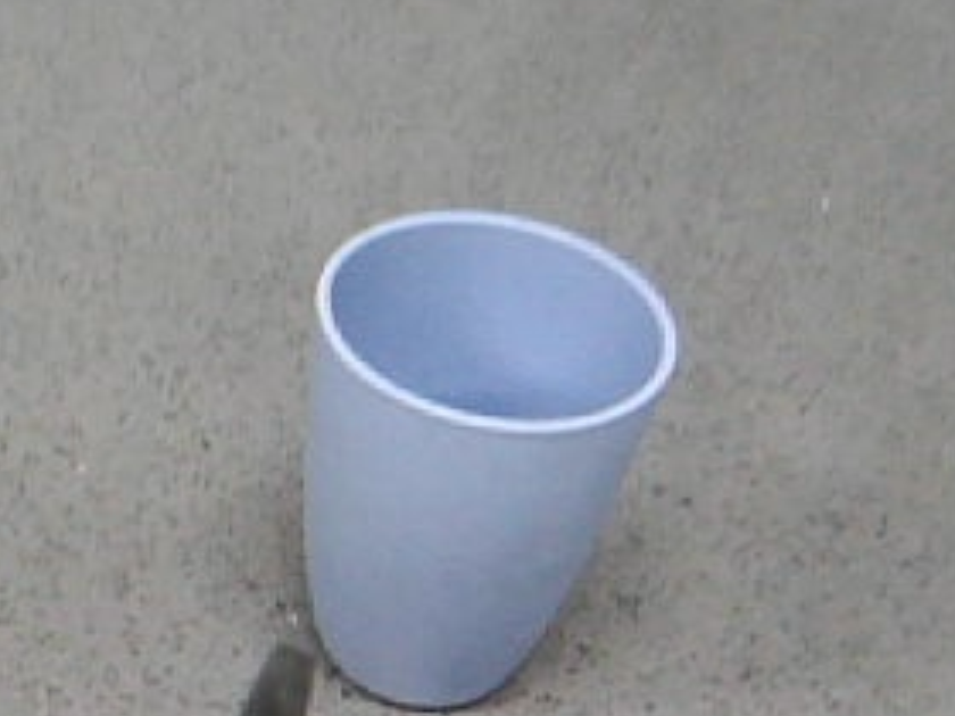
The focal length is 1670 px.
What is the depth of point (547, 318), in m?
0.40
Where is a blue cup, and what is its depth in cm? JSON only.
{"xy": [492, 356], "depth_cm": 41.2}
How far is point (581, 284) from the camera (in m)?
0.39
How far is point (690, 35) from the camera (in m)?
0.70
